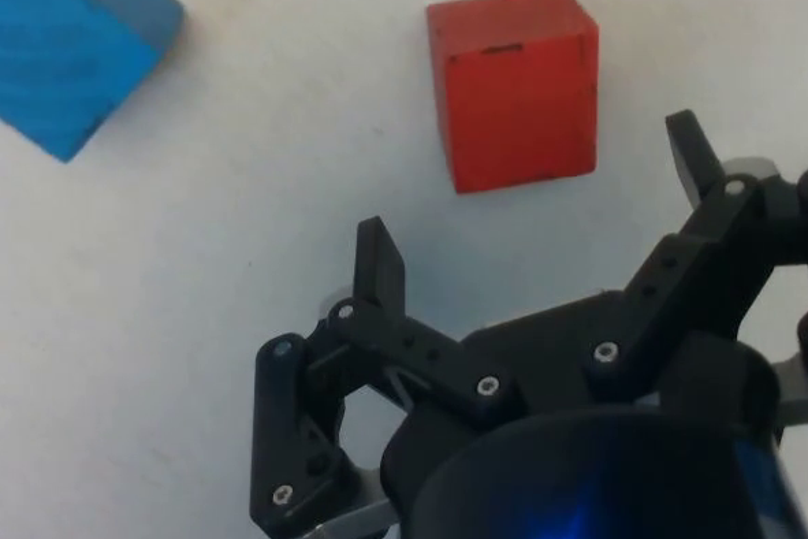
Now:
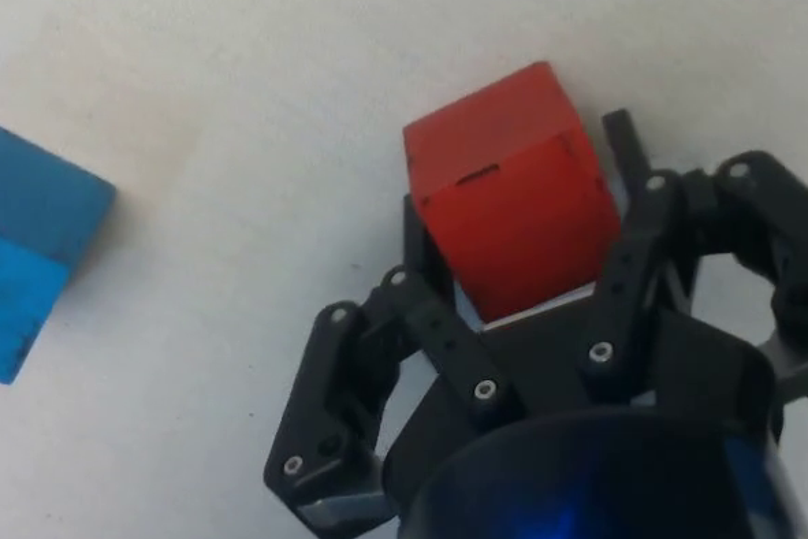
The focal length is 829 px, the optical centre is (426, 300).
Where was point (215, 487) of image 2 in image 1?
[197, 332]
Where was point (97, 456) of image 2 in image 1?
[92, 281]
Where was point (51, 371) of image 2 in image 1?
[70, 183]
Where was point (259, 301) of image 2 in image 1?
[286, 149]
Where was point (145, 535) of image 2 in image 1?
[116, 372]
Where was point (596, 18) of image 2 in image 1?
out of view
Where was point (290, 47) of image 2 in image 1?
out of view
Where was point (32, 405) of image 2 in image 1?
[41, 216]
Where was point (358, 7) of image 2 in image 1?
out of view
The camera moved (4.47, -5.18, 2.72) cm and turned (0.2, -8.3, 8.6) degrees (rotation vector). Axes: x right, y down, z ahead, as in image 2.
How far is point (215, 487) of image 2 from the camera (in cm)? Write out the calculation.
In image 1: (197, 332)
Lens distortion: small
Corrected for the turn = (197, 332) rotated by (-0.2, 8.3, -8.6) degrees = (329, 358)
Shift in y = 358 - 487 = -129 px
Pixels from centre = 358 - 300 = 58 px
Depth = (focal length · move down - pixels from centre · move ahead) / shift = (829 · (-5.18) - 58 · 2.72) / (-129) = (-4294.22 - 157.76) / (-129) = -4451.98 / (-129) = 34.5 cm
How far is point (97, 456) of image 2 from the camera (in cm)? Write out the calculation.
In image 1: (92, 281)
Lens distortion: small
Corrected for the turn = (92, 281) rotated by (-0.2, 8.3, -8.6) degrees = (225, 324)
Shift in y = 324 - 456 = -132 px
Pixels from centre = 324 - 300 = 24 px
Depth = (focal length · move down - pixels from centre · move ahead) / shift = (829 · (-5.18) - 24 · 2.72) / (-132) = (-4294.22 - 65.28) / (-132) = -4359.5 / (-132) = 33.0 cm
